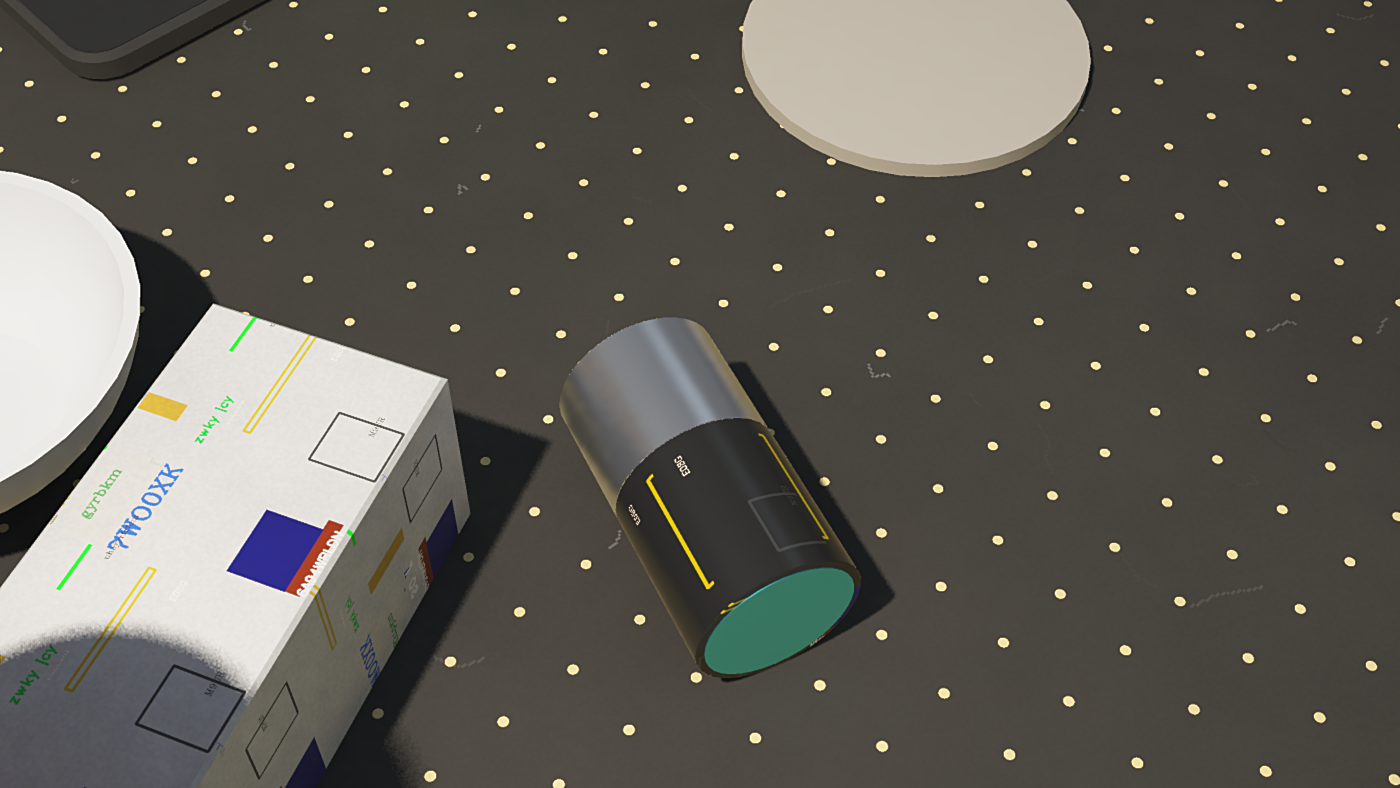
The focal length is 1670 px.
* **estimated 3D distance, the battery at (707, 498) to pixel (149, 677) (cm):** 10
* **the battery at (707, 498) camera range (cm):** 29
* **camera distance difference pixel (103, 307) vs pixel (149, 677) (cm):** 8
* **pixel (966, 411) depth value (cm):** 34
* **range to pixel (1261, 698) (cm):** 30
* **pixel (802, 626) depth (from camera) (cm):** 30
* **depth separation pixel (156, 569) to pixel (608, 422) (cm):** 4
